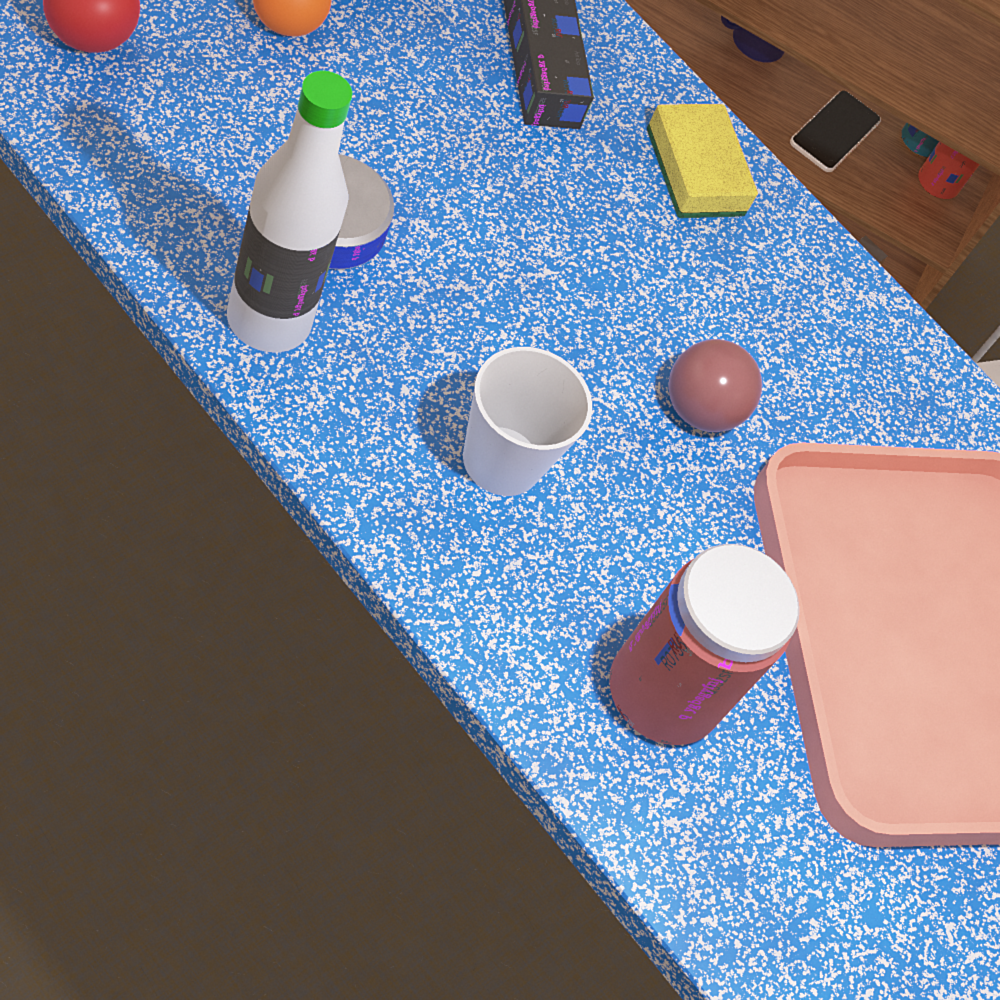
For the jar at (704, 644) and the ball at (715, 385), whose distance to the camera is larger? the ball
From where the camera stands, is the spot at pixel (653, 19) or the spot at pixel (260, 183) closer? the spot at pixel (260, 183)
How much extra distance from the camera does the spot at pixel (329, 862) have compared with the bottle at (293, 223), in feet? 3.1 feet
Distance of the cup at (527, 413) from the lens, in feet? 4.0 feet
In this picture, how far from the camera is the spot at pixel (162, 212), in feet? 4.1 feet
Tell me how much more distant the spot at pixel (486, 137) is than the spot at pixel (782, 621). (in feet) 1.1 feet
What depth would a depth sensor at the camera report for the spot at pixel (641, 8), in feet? 8.5 feet
